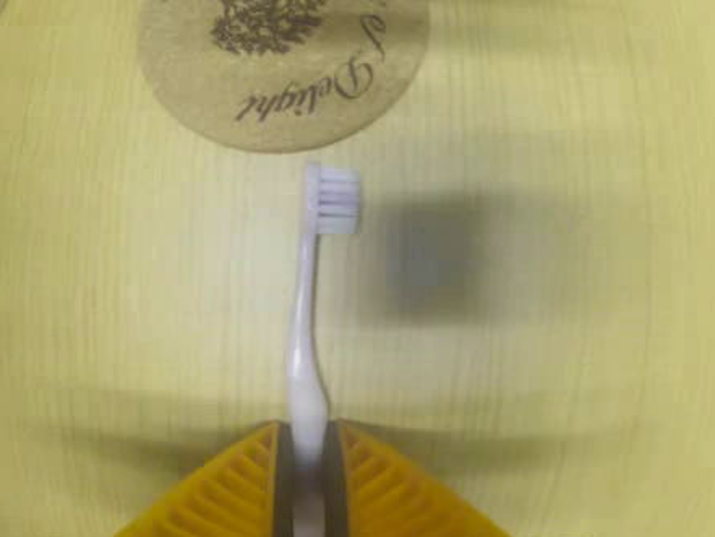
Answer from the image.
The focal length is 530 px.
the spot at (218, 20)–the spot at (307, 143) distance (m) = 0.053
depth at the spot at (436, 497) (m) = 0.107
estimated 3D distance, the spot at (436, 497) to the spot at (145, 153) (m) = 0.132
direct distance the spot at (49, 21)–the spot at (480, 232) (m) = 0.166
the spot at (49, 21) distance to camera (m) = 0.141
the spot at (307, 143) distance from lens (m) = 0.141
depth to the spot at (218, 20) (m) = 0.138
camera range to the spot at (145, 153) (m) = 0.144
